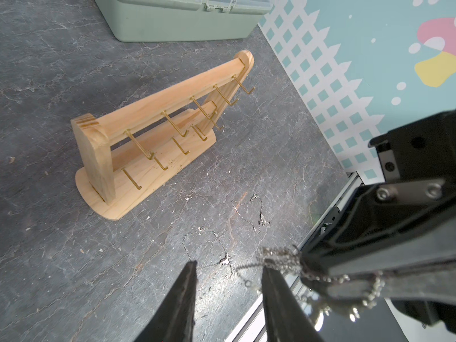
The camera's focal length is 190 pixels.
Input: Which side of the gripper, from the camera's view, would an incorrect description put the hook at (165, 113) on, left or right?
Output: Right.
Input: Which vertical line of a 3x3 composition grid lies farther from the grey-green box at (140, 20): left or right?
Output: Right.
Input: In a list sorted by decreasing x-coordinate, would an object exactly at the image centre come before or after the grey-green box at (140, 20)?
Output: Before.
